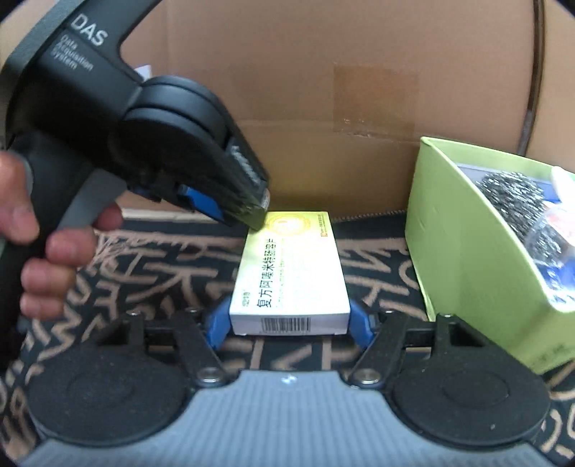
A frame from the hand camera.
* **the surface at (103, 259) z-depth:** 6.6 inches
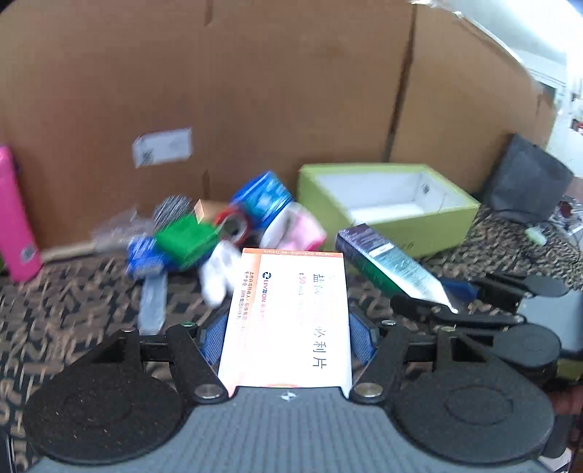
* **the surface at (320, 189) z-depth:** 14.0 inches
